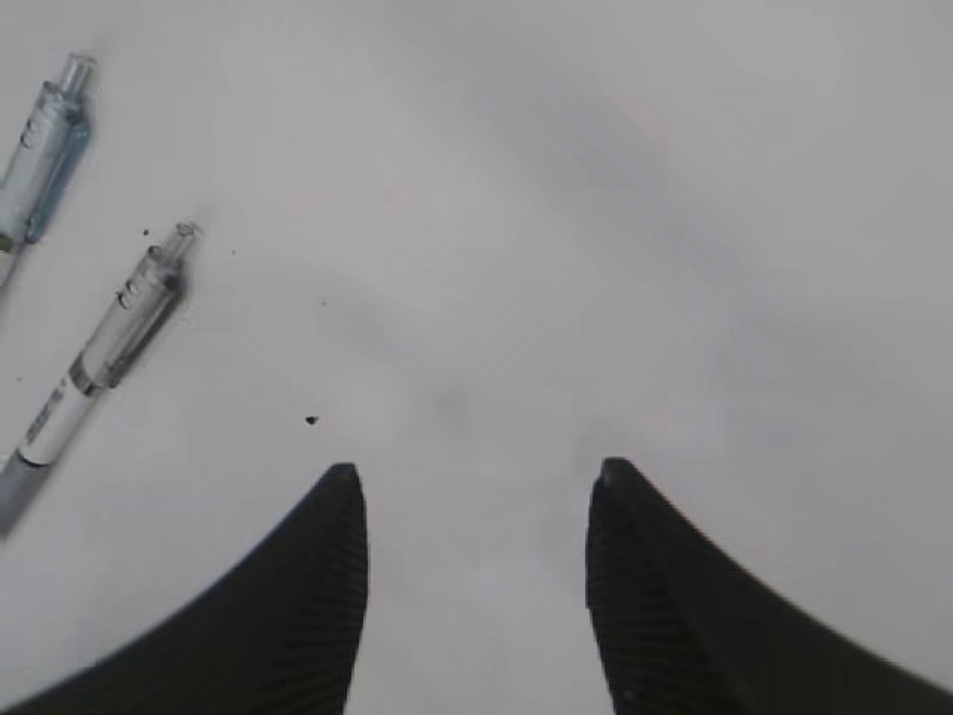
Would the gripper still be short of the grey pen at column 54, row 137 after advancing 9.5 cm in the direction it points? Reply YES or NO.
YES

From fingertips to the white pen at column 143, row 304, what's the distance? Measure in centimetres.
14.8 cm

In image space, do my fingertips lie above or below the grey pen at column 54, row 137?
below

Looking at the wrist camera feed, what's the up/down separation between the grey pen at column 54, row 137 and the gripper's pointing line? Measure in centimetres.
up by 3.4 cm

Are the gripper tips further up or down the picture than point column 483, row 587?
up

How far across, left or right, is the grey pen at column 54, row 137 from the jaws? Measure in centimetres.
left by 12.3 cm

